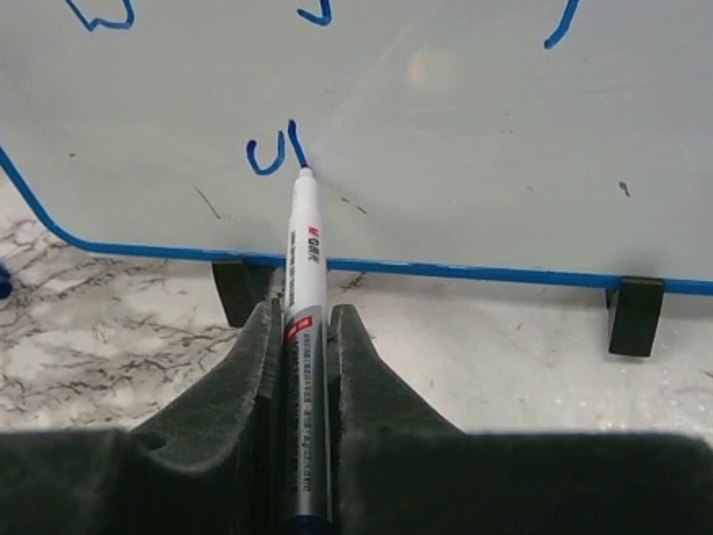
- Is pixel (352, 177) more distant from the camera than 0.33 metres?
A) Yes
B) No
- B) No
- Distance of pixel (617, 31) from the lens?
A) 0.22 metres
B) 0.15 metres
C) 0.11 metres
- B) 0.15 metres
- What distance is pixel (452, 323) from the camera at?
A) 0.24 metres
B) 0.39 metres
C) 0.15 metres
D) 0.09 metres
- A) 0.24 metres
